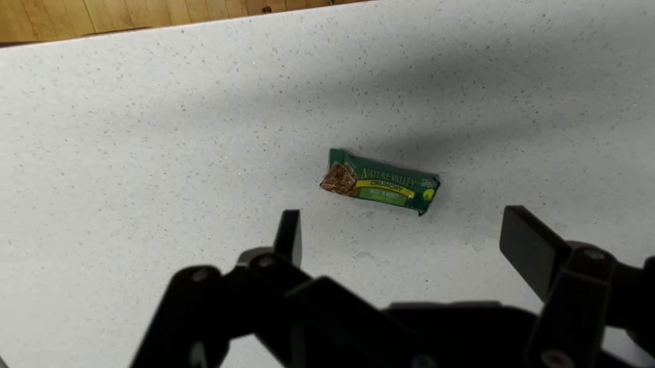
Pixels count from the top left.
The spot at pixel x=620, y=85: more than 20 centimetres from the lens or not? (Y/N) Y.
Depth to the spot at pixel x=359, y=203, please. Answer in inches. 17.4 inches, roughly.
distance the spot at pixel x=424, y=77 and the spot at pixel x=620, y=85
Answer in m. It comes to 0.211 metres.
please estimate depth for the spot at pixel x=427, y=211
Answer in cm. About 45.3 centimetres from the camera.
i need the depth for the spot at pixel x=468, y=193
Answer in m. 0.444 metres.
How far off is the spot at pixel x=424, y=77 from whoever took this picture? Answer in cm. I'd say 38.0 centimetres.
